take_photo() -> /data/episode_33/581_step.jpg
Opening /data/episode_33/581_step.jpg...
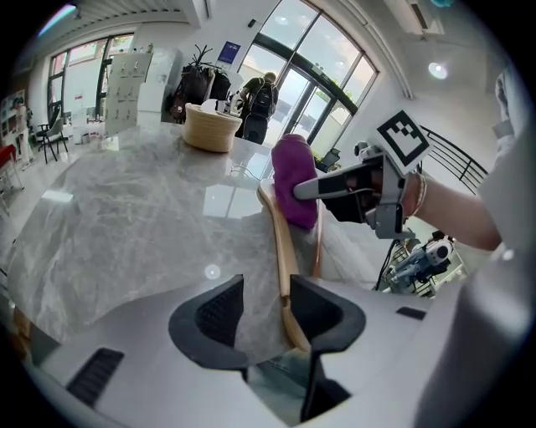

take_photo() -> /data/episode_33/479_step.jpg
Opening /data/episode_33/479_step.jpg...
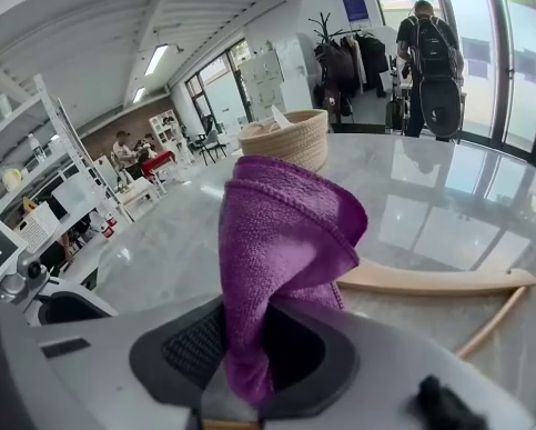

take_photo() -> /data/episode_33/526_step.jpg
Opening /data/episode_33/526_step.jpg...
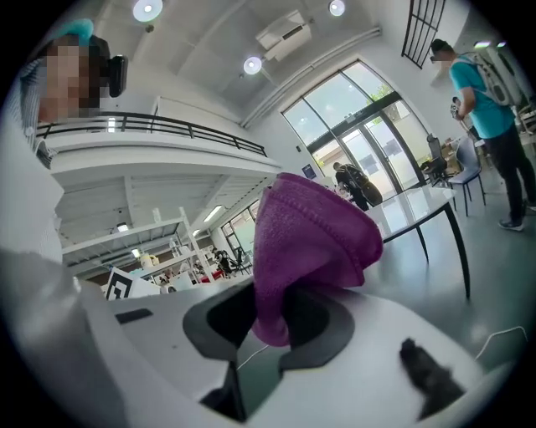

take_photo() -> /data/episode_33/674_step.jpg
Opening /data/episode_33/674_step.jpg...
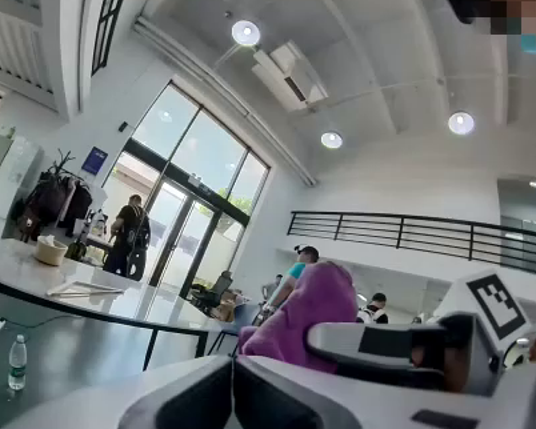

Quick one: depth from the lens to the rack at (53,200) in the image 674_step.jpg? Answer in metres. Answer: 1.802m.
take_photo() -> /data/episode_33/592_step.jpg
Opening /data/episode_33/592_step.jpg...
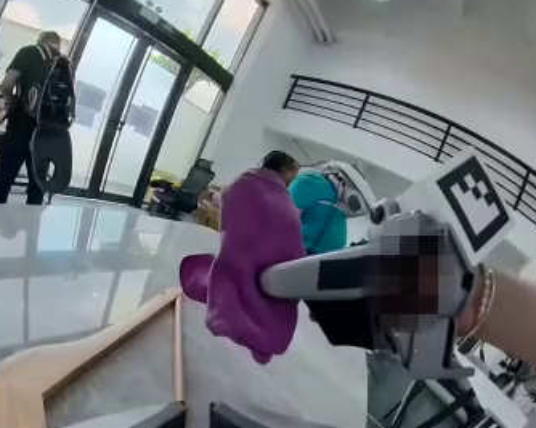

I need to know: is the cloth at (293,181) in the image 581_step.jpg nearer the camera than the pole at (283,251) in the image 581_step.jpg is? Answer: No.
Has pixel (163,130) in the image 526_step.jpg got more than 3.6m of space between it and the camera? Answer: No.
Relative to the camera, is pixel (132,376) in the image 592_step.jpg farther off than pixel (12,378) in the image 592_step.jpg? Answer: Yes.
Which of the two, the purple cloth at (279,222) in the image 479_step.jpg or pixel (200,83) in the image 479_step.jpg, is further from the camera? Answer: Pixel (200,83) in the image 479_step.jpg.
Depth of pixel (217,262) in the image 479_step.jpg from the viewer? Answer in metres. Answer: 0.197m.
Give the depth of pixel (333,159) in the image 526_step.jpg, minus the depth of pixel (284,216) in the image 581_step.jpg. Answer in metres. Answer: 3.358m.
